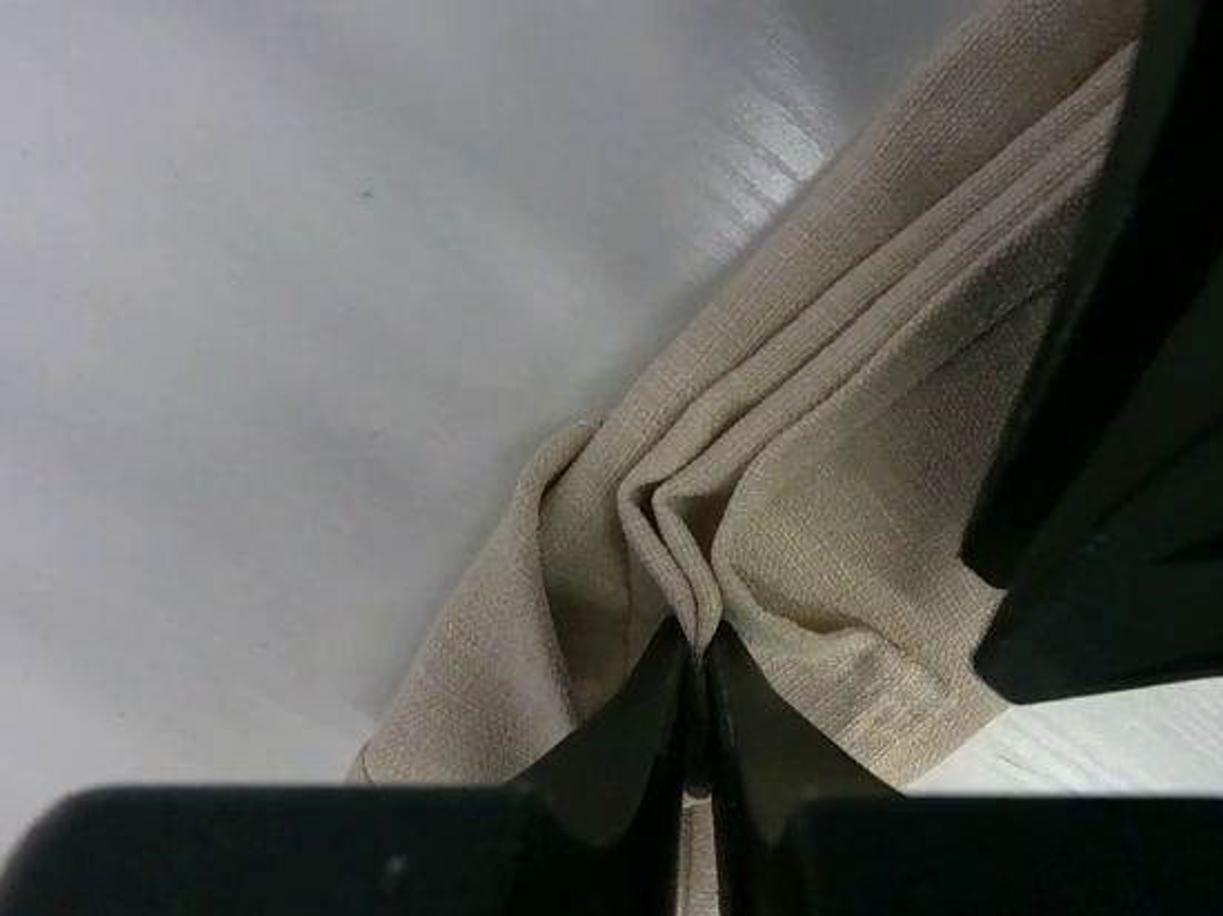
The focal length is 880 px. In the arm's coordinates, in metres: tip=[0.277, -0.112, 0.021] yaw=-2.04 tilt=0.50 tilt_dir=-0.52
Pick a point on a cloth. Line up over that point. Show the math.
Cloth: pixel (779, 488)
Going straight down, the gripper lands at: (692, 615)
Gap right in the picture ≈ 0.013 m
Gap up in the picture ≈ 0.029 m
Picture right, in the arm's axes = (cos(yaw), sin(yaw)) = (cos(-2.04), sin(-2.04)) = (-0.452, -0.892)
Picture up, in the arm's axes = (-sin(yaw), cos(yaw)) = (0.892, -0.452)
Move = gap right × picture right + gap up × picture up = 0.013 × (-0.452, -0.892) + 0.029 × (0.892, -0.452) = (0.020, -0.025) m
Target = tip + move = (0.277, -0.112) + (0.020, -0.025) = (0.297, -0.137) m
Distance to move = √(0.020² + (-0.025)²) = 0.032 m
Already lined up (within 0.02 m)? 0.032 ≥ 0.02, so no
